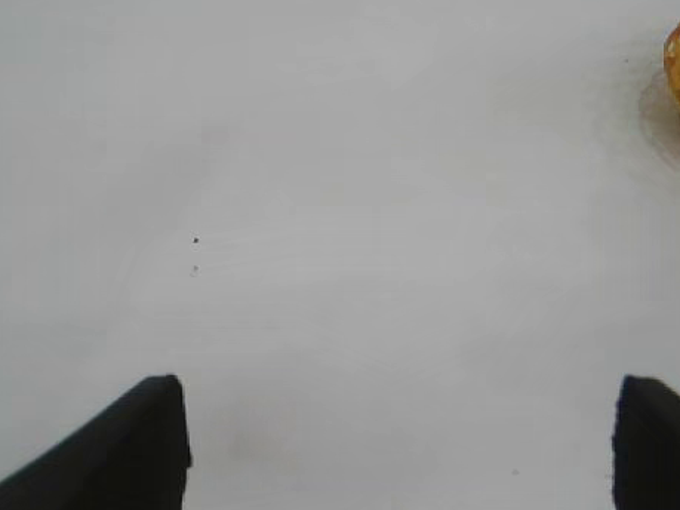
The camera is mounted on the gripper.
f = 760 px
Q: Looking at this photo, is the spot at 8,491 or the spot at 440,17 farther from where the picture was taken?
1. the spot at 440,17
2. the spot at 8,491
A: 1.
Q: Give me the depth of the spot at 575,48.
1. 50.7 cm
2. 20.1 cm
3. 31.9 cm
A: 1.
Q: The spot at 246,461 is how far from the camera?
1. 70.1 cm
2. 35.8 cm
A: 2.
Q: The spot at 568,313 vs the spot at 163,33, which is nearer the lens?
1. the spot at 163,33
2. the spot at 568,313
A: 2.
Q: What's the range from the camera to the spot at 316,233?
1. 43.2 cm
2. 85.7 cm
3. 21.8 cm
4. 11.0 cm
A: 1.
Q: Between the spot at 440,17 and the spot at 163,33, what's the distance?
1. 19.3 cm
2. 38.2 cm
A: 1.
